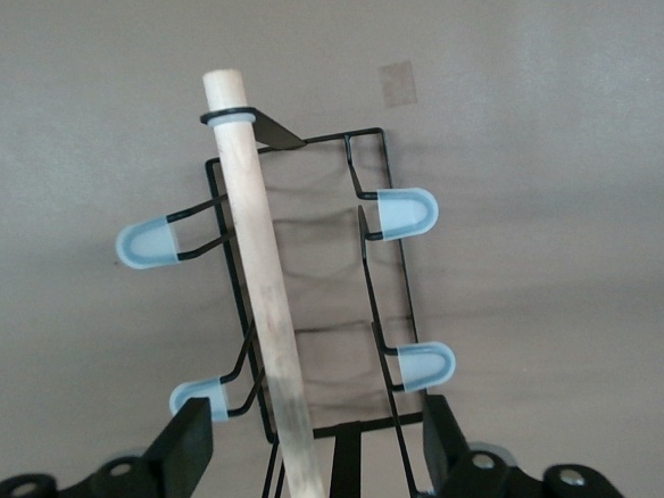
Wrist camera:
> Can you measure point (156, 10) to the rack at (366, 265)? Tell me briefly. (Use "none" if it's out of view.)
I get 23.7 centimeters.
> Locate the rod and estimate the distance from the camera (centimetres). (Use "none" if it's out of view.)
(268, 297), 15.9 centimeters
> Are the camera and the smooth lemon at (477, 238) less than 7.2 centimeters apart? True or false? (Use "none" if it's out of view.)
none
> How much distance separates the camera from point (316, 21)? Tell me briefly.
30.7 centimeters.
> Give me the range from the camera to point (68, 283). Tell me briefly.
The depth is 35.1 centimeters.
